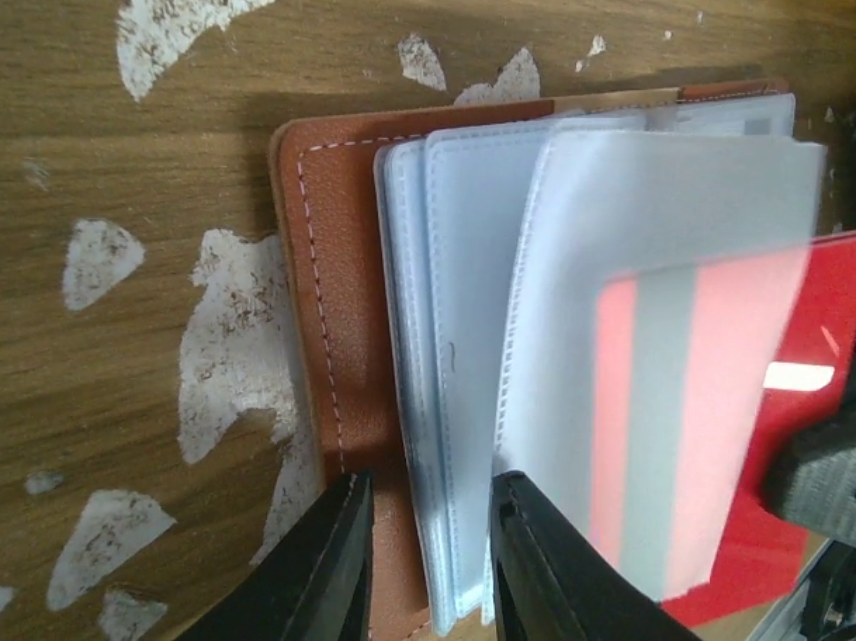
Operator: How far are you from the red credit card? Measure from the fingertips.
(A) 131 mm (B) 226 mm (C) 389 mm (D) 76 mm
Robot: (D)
